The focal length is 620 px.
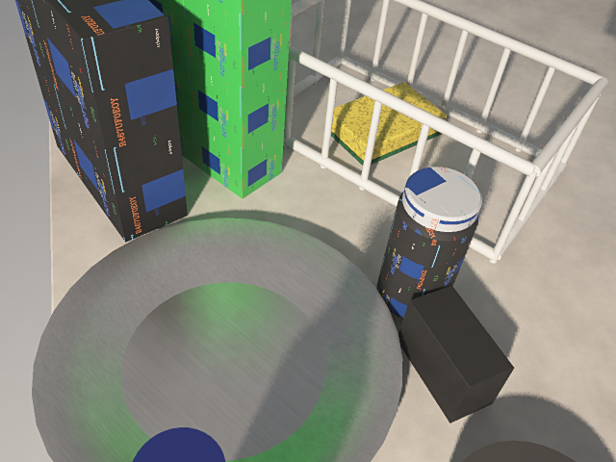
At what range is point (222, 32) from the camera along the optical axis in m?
0.49

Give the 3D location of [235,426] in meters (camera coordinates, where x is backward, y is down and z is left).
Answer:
(-0.445, 0.140, 0.052)

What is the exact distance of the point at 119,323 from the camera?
49.1 cm

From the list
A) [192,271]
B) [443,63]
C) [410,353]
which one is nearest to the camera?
[410,353]

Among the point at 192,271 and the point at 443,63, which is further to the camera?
the point at 443,63

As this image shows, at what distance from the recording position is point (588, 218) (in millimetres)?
624

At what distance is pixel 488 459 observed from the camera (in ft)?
1.30

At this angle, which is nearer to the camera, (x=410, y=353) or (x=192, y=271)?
(x=410, y=353)

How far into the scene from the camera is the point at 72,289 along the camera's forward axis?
1.609 ft

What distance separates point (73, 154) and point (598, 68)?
2.192 feet

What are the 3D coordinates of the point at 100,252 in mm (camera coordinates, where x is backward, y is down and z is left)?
(-548, 19, 181)

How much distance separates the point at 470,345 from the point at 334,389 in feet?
0.35

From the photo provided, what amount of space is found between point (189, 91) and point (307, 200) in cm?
15.1

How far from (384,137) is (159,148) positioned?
0.24 metres

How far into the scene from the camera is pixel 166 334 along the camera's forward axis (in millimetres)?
492

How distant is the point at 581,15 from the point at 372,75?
0.40m

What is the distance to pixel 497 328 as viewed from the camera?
524 millimetres

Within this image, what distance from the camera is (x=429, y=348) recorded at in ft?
1.50

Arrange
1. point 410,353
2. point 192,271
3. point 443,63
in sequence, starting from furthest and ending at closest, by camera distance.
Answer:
point 443,63
point 192,271
point 410,353

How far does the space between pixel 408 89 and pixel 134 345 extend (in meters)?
0.42

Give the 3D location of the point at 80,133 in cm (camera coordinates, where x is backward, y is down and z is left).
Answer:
(-52.6, -8.2, 19.1)

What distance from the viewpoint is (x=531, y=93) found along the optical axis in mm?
769
